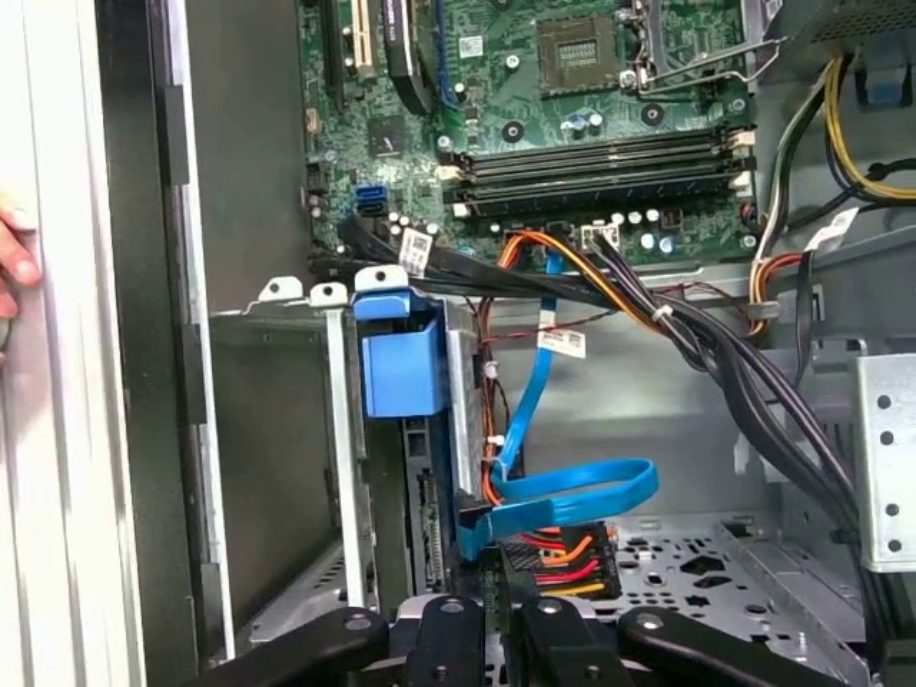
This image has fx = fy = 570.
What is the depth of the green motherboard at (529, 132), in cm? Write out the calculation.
Actual size ≈ 21.4 cm
Endpoints: (308, 132), (689, 132)
Apparent size = 689 - 308 = 381 px
Distance = focal length * actual size / apparent size = 570 * 21.4 / 381 = 32.0 cm
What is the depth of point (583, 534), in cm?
18.8
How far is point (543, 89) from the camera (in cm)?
31.4
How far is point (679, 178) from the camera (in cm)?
30.0
